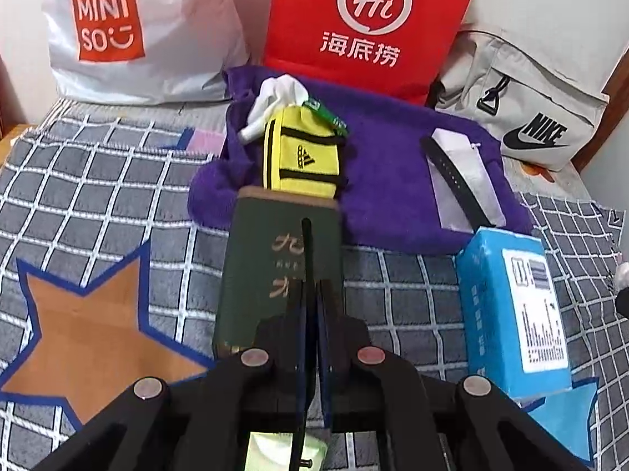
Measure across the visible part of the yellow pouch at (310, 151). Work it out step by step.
Actual span ≈ 7.3 cm
Edge pixels: (264, 149), (337, 153)
Span in the image = √((337 − 264)² + (153 − 149)²) = 73 px
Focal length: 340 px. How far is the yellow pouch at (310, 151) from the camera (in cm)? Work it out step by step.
Distance from the camera = focal length × actual span / span in the image = 340 × 7.3 / 73 = 34.0 cm
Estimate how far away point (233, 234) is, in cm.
22.5
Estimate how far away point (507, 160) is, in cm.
48.2
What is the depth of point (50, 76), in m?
0.48
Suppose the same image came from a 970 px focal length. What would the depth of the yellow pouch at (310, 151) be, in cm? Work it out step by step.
Distance from the camera = focal length × actual span / span in the image = 970 × 7.3 / 73 = 97.0 cm
